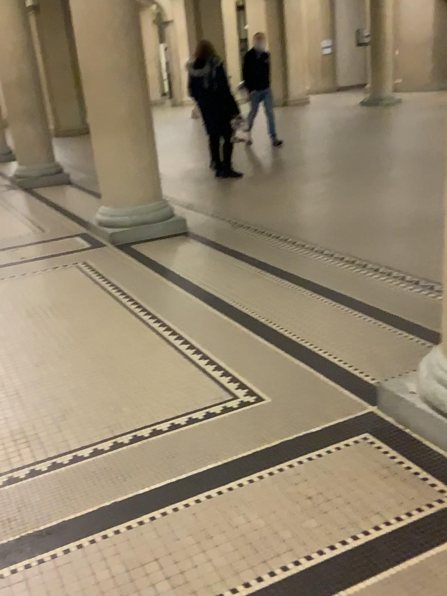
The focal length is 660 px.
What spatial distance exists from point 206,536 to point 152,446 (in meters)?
0.61

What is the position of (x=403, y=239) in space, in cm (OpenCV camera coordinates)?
(131, -43, 486)

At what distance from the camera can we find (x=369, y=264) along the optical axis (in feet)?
14.6

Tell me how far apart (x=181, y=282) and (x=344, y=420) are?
82.0 inches

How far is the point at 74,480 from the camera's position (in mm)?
2360

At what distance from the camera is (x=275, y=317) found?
368cm

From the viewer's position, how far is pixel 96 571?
6.23 feet

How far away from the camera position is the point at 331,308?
375 centimetres

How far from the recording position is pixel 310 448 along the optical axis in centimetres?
241

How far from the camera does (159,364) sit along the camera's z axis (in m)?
3.25

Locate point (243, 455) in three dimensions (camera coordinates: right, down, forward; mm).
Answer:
(75, 575, 2410)

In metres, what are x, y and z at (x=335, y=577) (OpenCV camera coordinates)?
(0.30, 0.76, 1.79)

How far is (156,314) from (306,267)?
1173 mm

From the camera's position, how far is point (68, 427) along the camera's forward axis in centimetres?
274

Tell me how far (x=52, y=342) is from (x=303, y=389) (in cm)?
153

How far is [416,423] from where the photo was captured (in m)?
2.41
